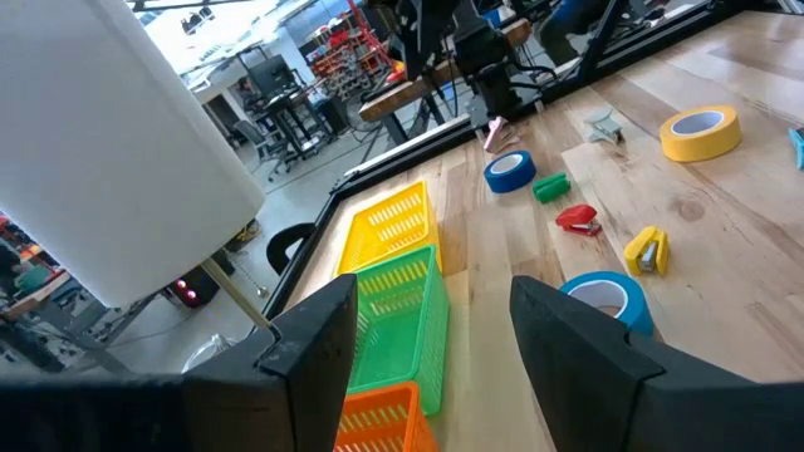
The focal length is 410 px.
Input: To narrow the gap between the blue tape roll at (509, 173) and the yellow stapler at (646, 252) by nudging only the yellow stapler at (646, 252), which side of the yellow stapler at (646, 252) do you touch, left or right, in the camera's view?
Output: Right.
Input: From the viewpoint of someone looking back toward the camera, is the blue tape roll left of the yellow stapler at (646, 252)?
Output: No.
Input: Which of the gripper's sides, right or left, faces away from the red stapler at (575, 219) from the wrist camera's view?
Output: Left.
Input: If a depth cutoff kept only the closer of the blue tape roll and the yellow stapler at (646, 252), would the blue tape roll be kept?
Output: No.
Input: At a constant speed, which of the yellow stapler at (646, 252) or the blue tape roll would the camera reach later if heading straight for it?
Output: The blue tape roll.
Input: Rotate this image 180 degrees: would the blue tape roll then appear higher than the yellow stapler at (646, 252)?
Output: No.
